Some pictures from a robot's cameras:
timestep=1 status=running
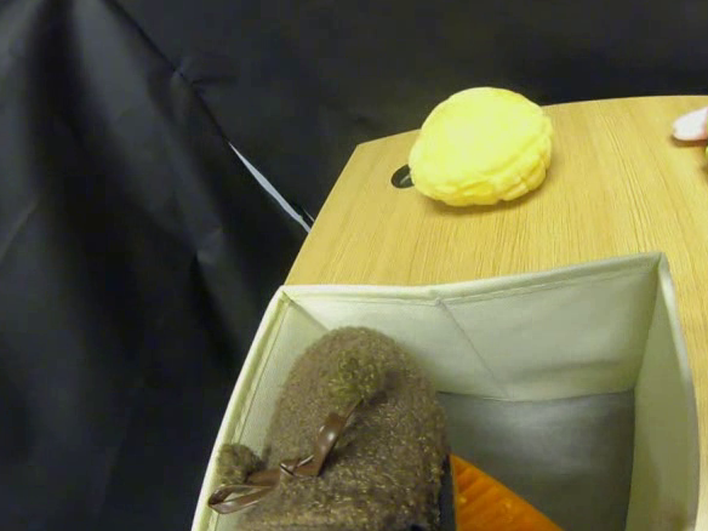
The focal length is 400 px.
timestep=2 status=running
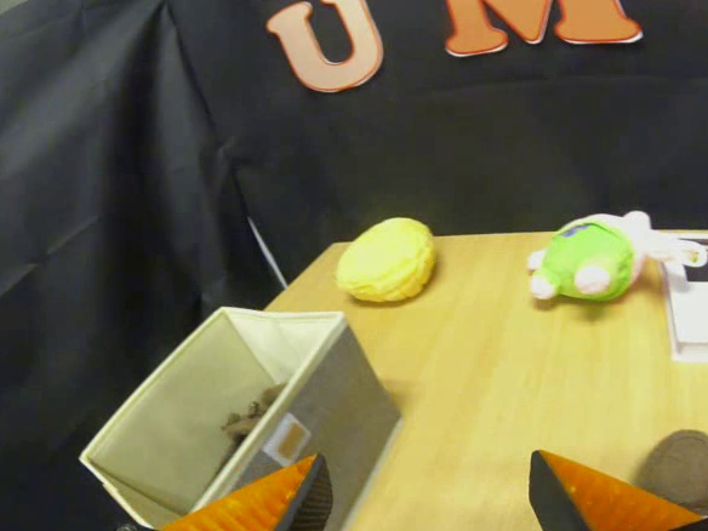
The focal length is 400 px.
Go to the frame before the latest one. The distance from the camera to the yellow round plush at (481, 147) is 35.4 cm.
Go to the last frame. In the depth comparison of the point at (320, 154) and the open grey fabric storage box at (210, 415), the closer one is the open grey fabric storage box at (210, 415).
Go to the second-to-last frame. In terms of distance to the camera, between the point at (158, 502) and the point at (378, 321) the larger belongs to the point at (158, 502).
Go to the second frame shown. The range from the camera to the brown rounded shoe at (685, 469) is 17.7 cm.
